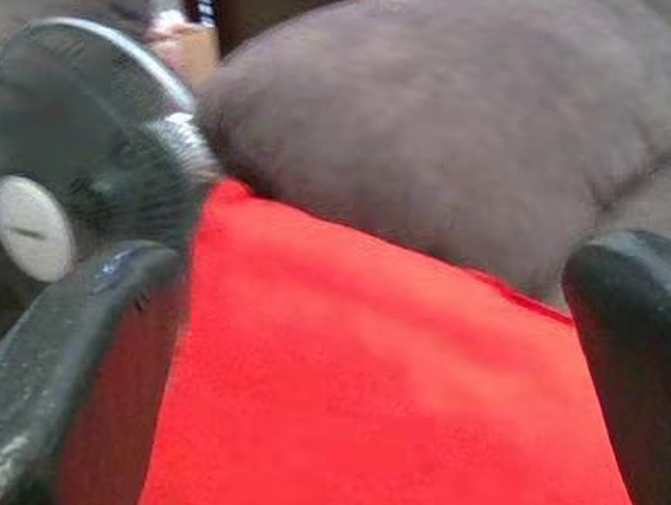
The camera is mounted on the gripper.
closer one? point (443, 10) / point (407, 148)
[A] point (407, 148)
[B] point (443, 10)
[A] point (407, 148)
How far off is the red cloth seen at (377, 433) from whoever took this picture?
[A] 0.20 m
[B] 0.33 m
[B] 0.33 m
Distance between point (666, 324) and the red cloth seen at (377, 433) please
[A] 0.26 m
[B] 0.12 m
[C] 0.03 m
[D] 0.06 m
[A] 0.26 m
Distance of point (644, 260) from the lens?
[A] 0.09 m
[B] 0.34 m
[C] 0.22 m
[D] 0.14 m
[A] 0.09 m
